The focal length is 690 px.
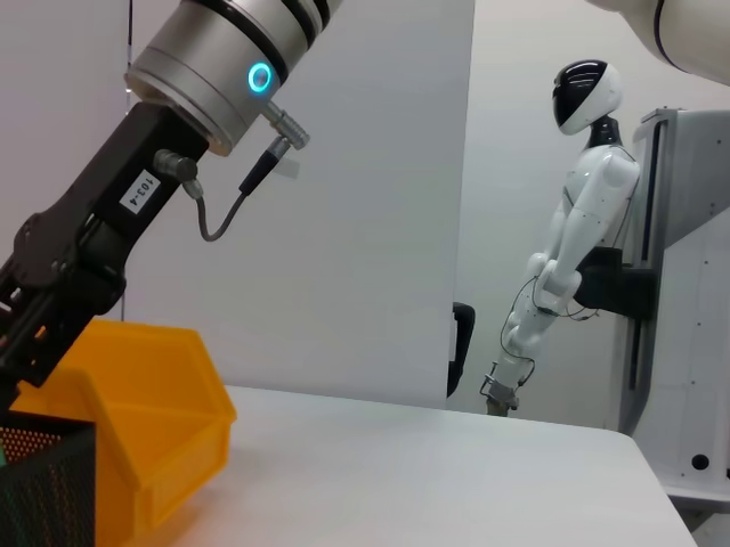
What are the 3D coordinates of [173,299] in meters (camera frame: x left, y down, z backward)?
(0.218, 0.027, -0.829)

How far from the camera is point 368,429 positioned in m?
0.684

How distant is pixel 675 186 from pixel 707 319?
0.356 m

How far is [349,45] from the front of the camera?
30.36 inches

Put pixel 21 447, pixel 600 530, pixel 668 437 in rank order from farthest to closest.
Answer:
pixel 668 437
pixel 600 530
pixel 21 447

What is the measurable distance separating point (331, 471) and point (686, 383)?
5.118 ft

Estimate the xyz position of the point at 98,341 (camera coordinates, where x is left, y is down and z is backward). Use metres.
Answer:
(0.187, 0.047, -0.507)

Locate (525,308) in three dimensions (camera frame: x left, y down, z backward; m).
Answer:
(-0.456, 0.087, -1.891)

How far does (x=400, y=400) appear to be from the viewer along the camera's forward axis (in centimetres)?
80.1

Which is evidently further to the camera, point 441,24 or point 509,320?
point 509,320

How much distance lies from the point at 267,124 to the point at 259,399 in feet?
1.018

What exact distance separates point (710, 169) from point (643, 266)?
297 millimetres

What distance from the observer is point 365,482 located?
1.811 feet

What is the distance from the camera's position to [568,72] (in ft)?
6.363

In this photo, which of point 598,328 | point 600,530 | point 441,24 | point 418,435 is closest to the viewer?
point 600,530

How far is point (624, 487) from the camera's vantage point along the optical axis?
0.578 metres

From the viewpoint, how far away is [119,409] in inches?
20.06

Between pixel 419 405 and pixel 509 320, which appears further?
pixel 509 320

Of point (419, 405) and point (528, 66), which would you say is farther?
point (528, 66)

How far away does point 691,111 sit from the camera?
1.784m

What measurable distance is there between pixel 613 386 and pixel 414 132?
148.4cm

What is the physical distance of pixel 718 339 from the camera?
1.821m

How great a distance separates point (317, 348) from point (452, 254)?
190 millimetres
